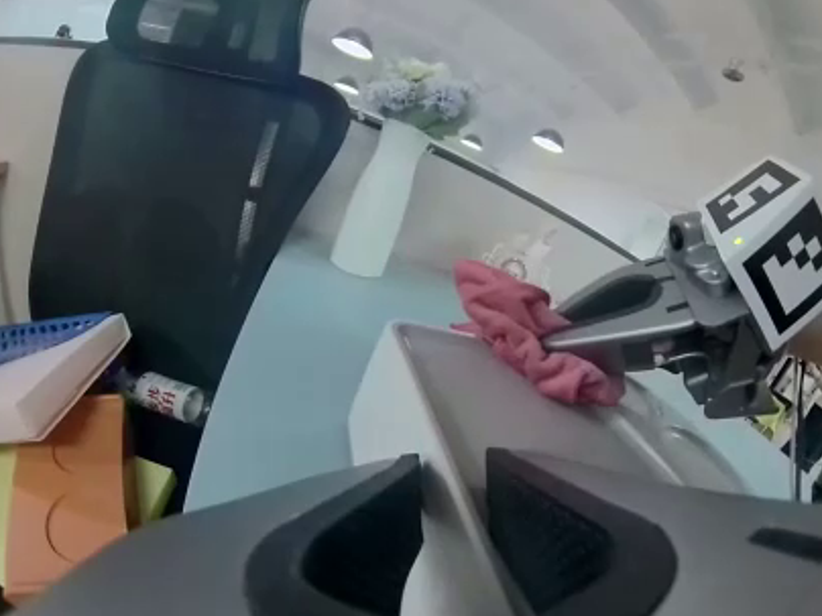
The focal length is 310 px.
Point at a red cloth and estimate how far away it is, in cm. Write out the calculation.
Location: (509, 312)
Edge pixels: (454, 275), (619, 399)
Apparent size = √((619 - 454)² + (399 - 275)²) = 206 px
Actual size ≈ 14.9 cm
Depth = focal length × actual size / apparent size = 310 × 14.9 / 206 = 22.4 cm
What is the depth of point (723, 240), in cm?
13.5
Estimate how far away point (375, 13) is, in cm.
329.1
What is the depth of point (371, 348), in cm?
30.6
